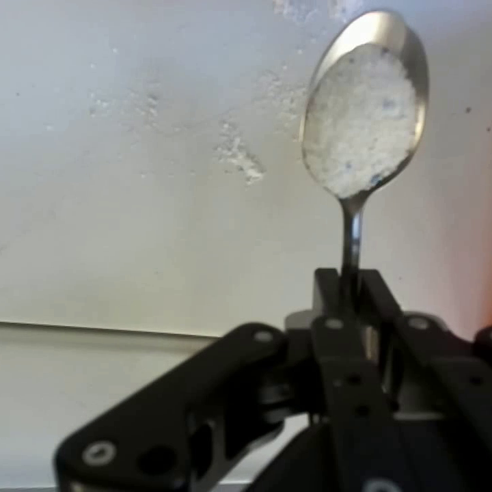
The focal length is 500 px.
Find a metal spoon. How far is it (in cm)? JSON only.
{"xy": [379, 28], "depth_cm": 14.7}
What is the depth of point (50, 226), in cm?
20.2
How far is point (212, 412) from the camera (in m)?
0.10
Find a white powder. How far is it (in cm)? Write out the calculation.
Position in the image: (358, 135)
Edges: (314, 178), (403, 68)
Apparent span = √((403 − 314)² + (178 − 68)²) = 141 px
Physical span ≈ 4.2 cm
Distance = focal length × physical span ÷ apparent span = 500 × 4.2 ÷ 141 = 14.9 cm
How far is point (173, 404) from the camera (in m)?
0.10
